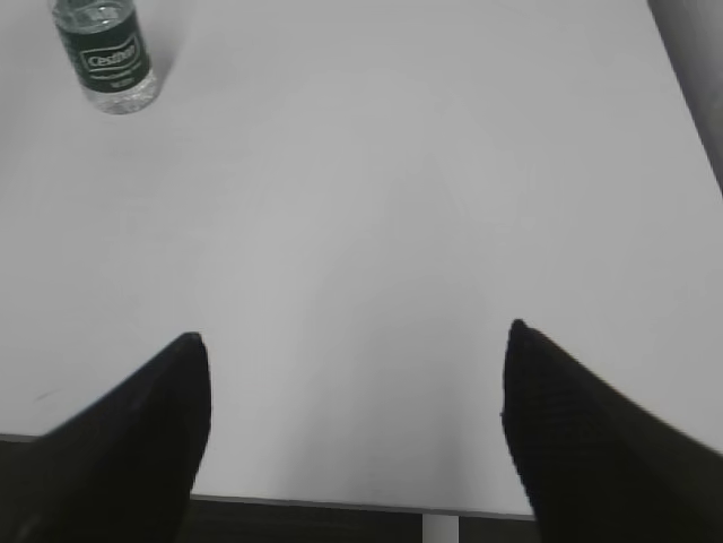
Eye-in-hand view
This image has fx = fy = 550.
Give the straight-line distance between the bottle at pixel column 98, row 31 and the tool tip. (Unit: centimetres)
37.6

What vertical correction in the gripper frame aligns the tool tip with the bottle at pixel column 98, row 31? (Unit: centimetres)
5.1 up

